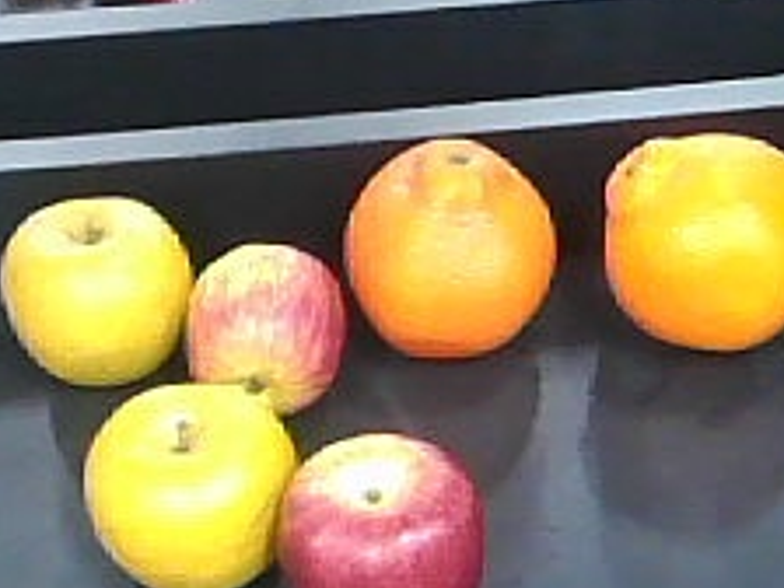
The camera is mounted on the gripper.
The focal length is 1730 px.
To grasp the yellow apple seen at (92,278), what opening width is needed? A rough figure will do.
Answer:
8 centimetres
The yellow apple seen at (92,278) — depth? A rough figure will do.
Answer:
70 centimetres
